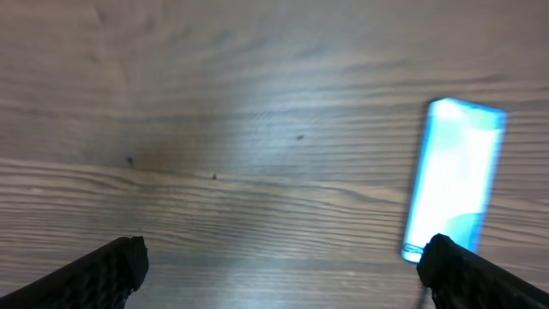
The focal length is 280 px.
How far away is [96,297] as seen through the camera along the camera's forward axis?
0.073 meters

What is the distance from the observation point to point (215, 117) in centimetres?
23.1

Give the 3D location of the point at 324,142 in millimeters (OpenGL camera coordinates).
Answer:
(44, 11, -247)

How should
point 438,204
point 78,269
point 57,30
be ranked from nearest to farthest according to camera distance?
point 78,269
point 57,30
point 438,204

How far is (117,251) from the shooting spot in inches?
3.12

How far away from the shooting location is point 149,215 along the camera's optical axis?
22.7 centimetres

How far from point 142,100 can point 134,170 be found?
0.056m

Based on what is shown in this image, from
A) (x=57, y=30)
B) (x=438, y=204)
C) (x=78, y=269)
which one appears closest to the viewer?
(x=78, y=269)

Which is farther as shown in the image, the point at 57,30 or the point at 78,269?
the point at 57,30

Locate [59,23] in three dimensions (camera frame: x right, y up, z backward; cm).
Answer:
(-16.3, 10.0, -20.9)

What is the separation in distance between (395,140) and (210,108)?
6.67 inches

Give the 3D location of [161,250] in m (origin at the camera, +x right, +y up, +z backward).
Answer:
(-0.094, -0.079, -0.230)

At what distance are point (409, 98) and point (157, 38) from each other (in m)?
0.225

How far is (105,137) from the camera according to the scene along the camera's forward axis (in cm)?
21.9

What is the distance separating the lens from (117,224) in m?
0.224

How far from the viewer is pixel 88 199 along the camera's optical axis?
21.9 centimetres

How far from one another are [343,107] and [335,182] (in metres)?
0.067

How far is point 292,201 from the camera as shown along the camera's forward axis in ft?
0.806

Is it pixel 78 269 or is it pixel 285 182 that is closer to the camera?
pixel 78 269

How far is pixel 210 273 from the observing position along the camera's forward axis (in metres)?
0.238

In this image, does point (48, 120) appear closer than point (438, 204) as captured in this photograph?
Yes

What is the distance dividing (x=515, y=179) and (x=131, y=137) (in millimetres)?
369

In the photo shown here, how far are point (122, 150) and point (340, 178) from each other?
0.606ft
